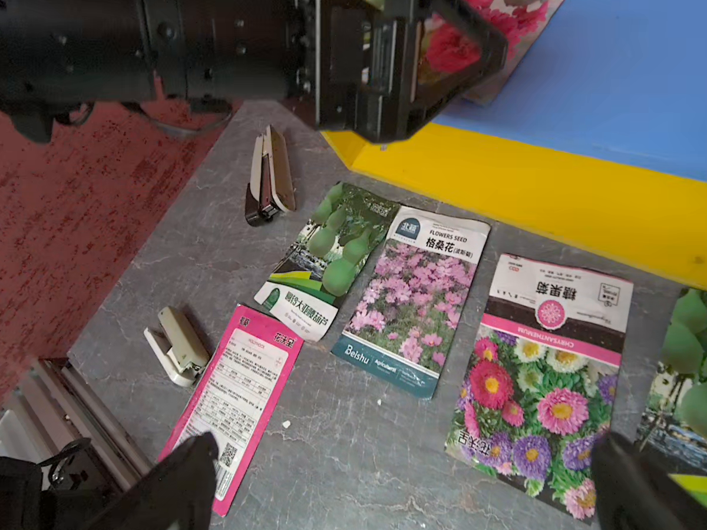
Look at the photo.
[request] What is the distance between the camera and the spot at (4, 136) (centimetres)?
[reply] 56.3 centimetres
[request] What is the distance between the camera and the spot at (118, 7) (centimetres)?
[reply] 14.2 centimetres
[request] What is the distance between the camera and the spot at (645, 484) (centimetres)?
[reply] 7.4 centimetres
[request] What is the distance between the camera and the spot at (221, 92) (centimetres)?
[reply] 17.3 centimetres
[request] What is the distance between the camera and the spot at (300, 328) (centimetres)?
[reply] 45.1 centimetres
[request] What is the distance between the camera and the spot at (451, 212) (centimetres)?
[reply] 41.9 centimetres
